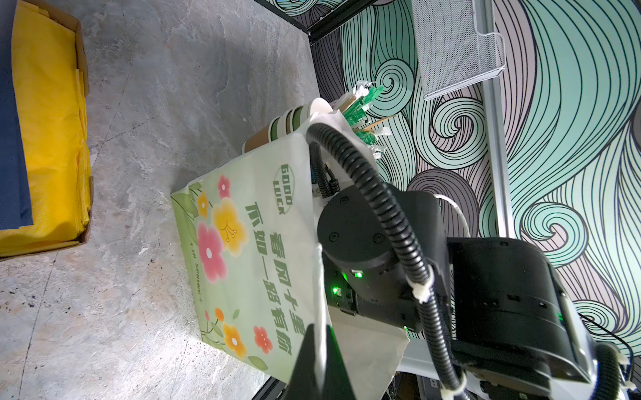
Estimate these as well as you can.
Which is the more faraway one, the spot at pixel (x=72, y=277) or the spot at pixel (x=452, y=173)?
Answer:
spot at pixel (x=452, y=173)
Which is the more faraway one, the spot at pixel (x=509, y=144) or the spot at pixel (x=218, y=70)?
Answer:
spot at pixel (x=509, y=144)
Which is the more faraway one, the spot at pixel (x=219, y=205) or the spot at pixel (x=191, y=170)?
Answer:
spot at pixel (x=191, y=170)
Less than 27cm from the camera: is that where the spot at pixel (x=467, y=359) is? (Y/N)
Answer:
Y
